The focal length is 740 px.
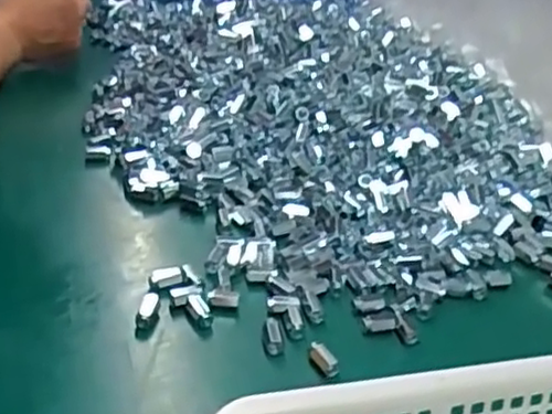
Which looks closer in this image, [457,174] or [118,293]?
[118,293]

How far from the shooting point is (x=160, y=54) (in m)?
0.798

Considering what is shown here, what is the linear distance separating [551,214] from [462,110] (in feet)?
0.446

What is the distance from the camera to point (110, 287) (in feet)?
1.647

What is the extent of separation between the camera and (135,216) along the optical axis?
0.581 m

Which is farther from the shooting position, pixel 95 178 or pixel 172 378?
pixel 95 178

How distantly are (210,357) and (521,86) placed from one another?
46.1 cm

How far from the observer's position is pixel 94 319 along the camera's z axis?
1.564 feet

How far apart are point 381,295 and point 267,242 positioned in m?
0.093

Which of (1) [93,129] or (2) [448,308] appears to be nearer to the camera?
(2) [448,308]

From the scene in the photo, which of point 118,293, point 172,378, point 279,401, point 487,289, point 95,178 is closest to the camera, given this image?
point 279,401

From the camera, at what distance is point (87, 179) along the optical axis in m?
0.620

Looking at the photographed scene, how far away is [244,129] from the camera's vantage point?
66.7 centimetres

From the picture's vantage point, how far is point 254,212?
0.586 meters

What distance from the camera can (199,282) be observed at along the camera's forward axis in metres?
0.514

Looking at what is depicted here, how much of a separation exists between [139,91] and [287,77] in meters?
0.143

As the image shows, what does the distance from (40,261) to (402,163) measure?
315 millimetres

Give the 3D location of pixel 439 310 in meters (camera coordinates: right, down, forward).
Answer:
(0.113, 0.071, 0.528)

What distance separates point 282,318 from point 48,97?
376mm

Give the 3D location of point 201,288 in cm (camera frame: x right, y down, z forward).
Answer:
(-5.1, 5.6, 50.9)

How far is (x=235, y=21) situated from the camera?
809 mm

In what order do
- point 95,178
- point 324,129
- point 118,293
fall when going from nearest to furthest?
point 118,293, point 95,178, point 324,129

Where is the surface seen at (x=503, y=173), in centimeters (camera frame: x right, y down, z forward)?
(19.7, -2.9, 65.8)
